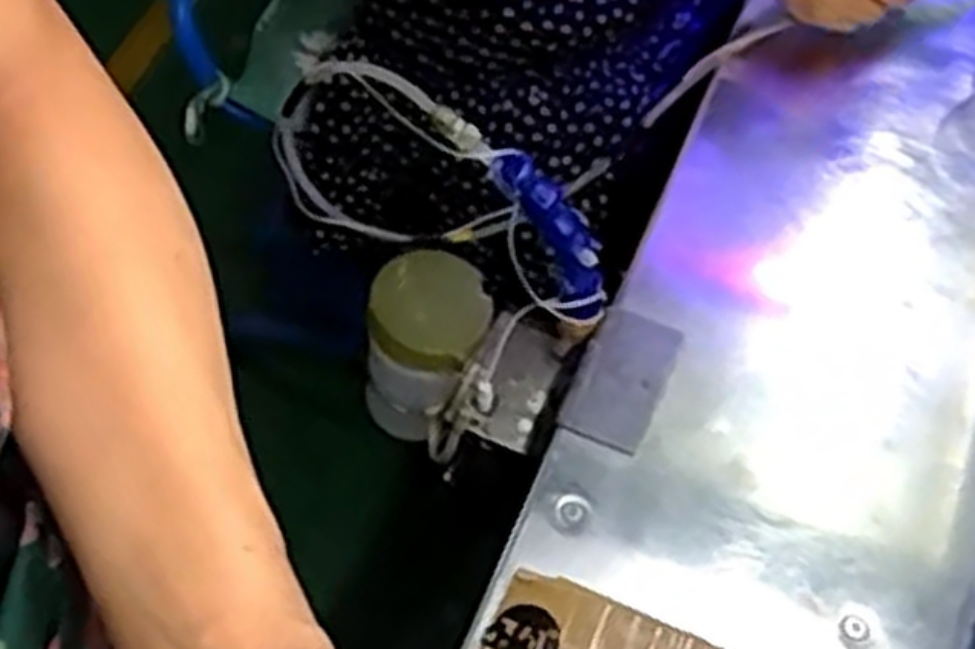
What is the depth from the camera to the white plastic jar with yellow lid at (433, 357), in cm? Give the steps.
Edge pixels: (461, 256), (376, 426)
Actual span parallel to the image plane: about 11.7 cm
Apparent span = sqrt((461 - 376)^2 + (426 - 256)^2) = 190 px
Focal length: about 1210 px
Distance = focal length * actual span / apparent span = 1210 * 11.7 / 190 = 74.5 cm
